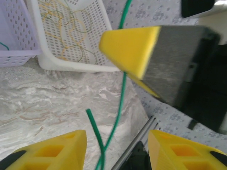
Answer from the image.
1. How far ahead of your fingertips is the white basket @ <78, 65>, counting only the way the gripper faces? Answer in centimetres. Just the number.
22.8
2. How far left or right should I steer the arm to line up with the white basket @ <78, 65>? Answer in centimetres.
left by 8.6
